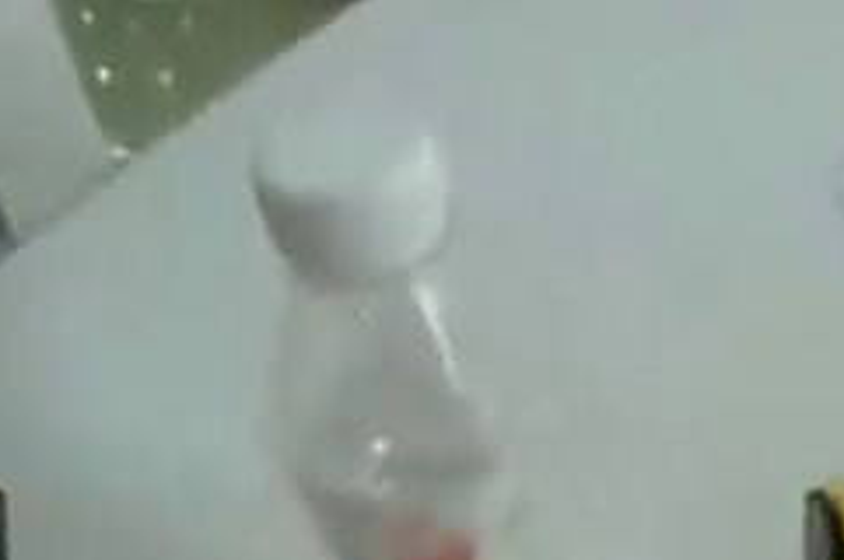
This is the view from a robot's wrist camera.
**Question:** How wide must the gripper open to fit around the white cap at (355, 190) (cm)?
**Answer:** The true width of the white cap at (355, 190) is 3.0 cm.

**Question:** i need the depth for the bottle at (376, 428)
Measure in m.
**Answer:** The bottle at (376, 428) is at a depth of 0.140 m.

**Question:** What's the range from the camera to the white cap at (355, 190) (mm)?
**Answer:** The camera is separated from the white cap at (355, 190) by 116 mm.

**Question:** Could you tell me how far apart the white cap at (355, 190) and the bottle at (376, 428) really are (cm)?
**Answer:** The real-world distance between the white cap at (355, 190) and the bottle at (376, 428) is approximately 5.3 cm.

